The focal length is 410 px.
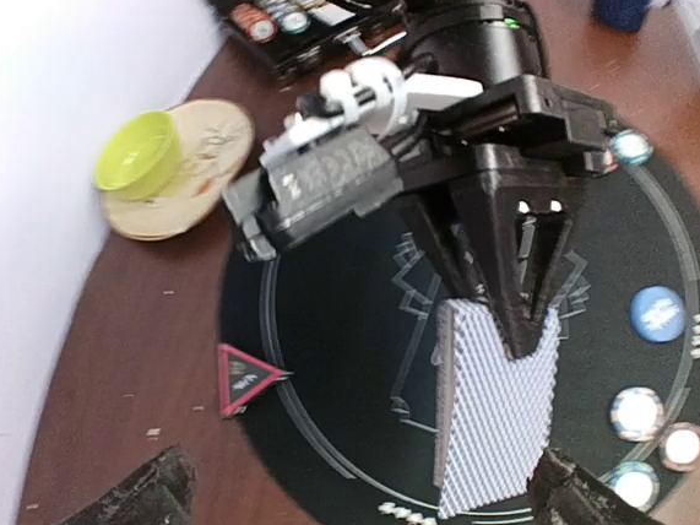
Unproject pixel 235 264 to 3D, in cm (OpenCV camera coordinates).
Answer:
(-10.7, 0.2, 37.9)

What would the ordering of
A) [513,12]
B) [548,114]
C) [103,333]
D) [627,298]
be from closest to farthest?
[548,114]
[513,12]
[627,298]
[103,333]

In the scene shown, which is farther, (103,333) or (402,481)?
(103,333)

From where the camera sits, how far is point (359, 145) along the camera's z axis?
112mm

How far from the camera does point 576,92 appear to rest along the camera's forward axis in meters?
0.121

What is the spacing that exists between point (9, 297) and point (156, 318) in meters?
0.172

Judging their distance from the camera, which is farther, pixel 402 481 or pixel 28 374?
pixel 28 374

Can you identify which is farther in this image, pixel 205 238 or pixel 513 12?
pixel 205 238

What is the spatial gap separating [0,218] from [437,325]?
42.8 centimetres

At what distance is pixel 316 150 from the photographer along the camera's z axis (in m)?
0.108

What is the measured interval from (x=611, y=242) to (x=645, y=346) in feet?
0.319

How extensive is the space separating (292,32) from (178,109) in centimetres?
19.0

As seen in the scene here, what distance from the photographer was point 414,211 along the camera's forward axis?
0.559ft

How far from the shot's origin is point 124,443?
1.071 ft

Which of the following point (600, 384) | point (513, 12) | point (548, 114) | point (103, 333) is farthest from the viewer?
point (103, 333)

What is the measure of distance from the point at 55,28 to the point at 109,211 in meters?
0.217

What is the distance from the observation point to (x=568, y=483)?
71mm

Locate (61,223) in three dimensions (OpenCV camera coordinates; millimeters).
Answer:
(-324, -44, 387)

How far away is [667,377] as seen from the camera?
10.20 inches

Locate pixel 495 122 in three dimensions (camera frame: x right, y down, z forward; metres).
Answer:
(0.049, -0.047, 0.128)

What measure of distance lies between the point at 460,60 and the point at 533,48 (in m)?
0.034

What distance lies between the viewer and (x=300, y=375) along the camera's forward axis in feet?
1.062

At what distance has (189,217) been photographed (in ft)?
1.284
